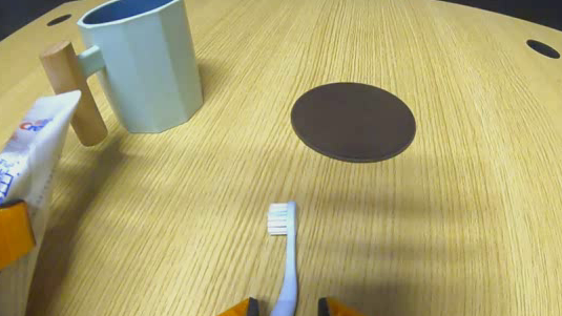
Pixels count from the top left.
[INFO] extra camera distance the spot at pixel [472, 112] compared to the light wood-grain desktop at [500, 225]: 0.071 metres
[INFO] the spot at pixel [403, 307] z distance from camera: 0.133 metres
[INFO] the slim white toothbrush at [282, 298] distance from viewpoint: 0.137 metres
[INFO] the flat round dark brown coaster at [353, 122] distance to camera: 0.221 metres
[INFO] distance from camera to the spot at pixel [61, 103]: 0.146 metres
